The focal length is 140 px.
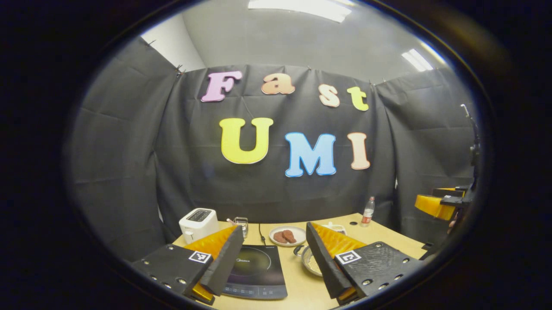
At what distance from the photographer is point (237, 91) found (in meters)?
0.883

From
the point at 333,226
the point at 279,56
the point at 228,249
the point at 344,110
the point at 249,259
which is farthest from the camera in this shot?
the point at 279,56

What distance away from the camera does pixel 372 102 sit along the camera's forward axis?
3.261 ft

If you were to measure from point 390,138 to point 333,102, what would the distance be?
0.704 m

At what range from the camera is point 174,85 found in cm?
83.8

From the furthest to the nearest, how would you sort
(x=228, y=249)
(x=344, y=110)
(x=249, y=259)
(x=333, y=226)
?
(x=344, y=110) → (x=333, y=226) → (x=249, y=259) → (x=228, y=249)

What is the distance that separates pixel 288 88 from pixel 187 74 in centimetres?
97.4

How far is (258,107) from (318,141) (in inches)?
19.57

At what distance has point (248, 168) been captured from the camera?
2.832 feet

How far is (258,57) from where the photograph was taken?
1.238 m

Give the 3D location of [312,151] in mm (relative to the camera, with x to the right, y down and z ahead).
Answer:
(246, -53, 916)

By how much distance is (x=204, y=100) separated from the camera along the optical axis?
2.825ft

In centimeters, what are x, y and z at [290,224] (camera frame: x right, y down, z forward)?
(10.0, 50.6, 82.3)

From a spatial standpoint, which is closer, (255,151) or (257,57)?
(255,151)

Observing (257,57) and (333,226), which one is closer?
(333,226)

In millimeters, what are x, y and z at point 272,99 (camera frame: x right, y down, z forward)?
(-22, -478, 902)

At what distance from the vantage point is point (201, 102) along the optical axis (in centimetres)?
85.0

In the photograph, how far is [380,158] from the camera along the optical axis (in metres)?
0.960

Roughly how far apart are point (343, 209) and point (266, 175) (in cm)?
68.3

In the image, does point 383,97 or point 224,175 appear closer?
point 224,175

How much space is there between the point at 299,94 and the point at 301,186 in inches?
29.93

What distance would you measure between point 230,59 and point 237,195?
1805 mm

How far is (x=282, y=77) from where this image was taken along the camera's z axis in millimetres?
921
